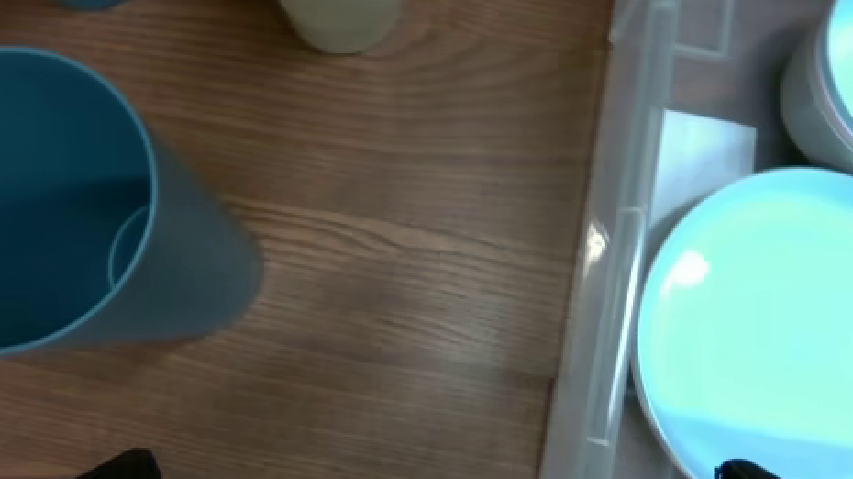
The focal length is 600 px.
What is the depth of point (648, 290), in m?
0.308
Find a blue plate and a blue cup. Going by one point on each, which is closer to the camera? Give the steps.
Blue plate: at (817, 340), depth ≈ 32.1 cm
Blue cup: at (46, 239), depth ≈ 25.4 cm
Depths: 25.4 < 32.1
Closer: blue cup
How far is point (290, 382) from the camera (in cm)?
32.4
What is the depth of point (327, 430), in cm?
32.2
